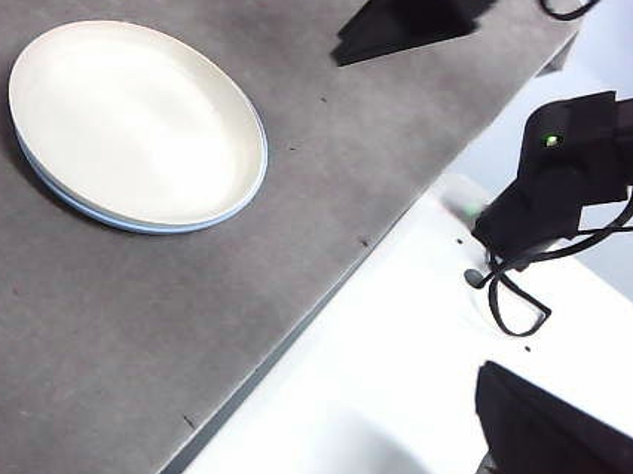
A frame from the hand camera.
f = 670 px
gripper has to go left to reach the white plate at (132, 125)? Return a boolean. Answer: True
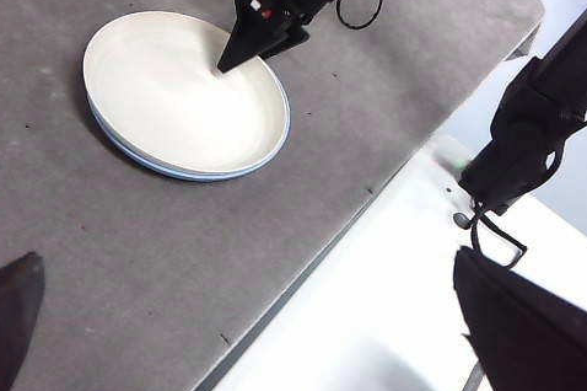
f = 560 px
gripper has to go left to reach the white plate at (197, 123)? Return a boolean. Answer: True
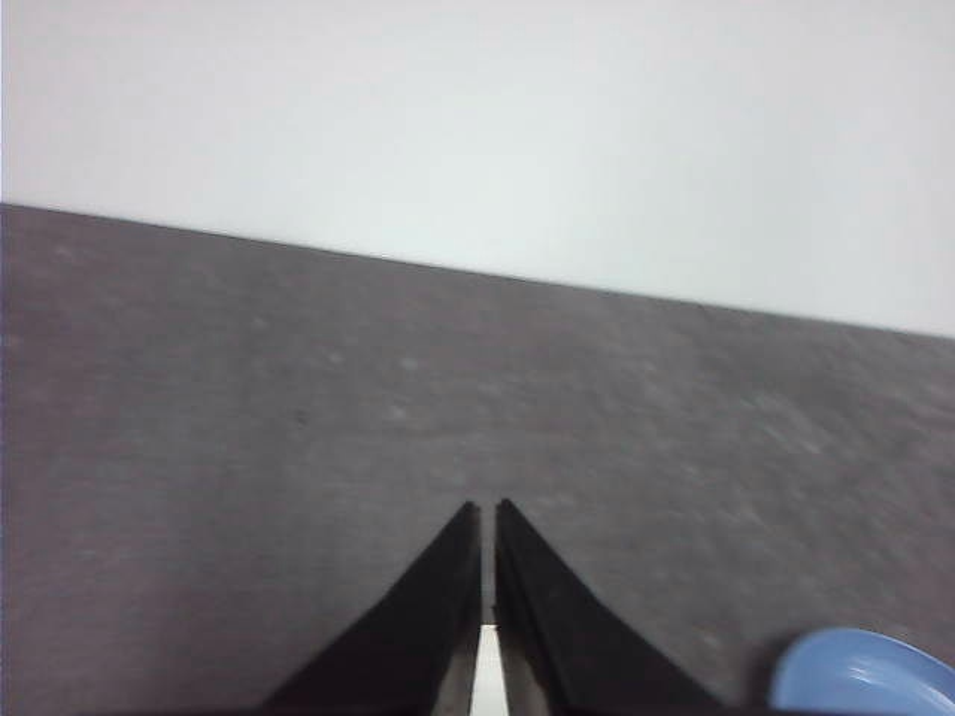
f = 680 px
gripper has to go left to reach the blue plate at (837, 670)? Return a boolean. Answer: False
